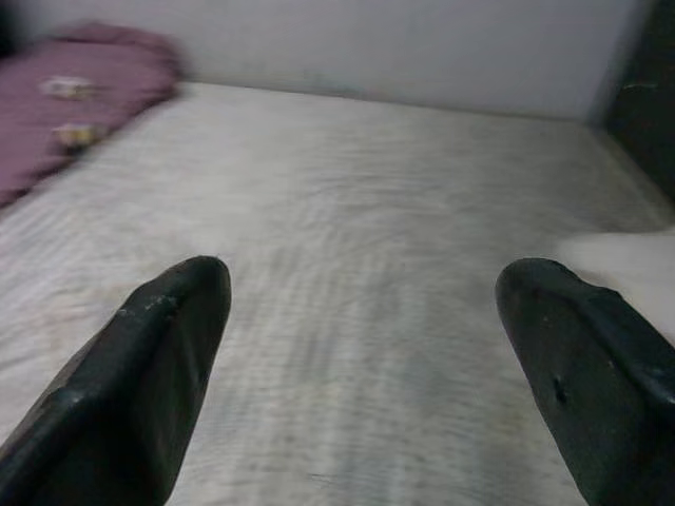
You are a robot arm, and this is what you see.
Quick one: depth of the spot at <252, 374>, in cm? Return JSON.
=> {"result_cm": 50.8}
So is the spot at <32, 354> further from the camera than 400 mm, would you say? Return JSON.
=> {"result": true}
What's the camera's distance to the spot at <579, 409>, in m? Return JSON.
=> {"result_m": 0.071}
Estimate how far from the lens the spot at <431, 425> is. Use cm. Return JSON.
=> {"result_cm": 47.4}
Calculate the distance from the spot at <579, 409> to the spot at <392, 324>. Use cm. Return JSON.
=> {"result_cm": 51.8}
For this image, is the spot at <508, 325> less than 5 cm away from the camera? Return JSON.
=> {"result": false}
